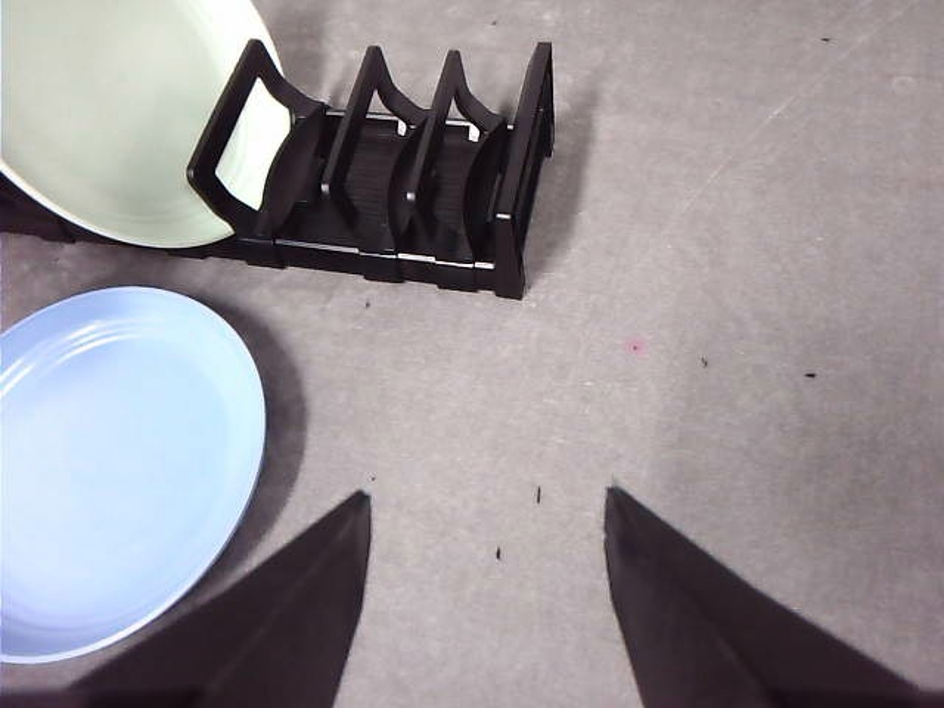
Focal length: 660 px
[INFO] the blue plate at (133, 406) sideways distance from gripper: 0.20 metres left
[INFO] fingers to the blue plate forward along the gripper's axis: 0.23 metres
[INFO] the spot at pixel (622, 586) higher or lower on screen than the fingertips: lower
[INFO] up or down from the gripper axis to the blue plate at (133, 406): down
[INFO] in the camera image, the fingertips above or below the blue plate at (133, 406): below
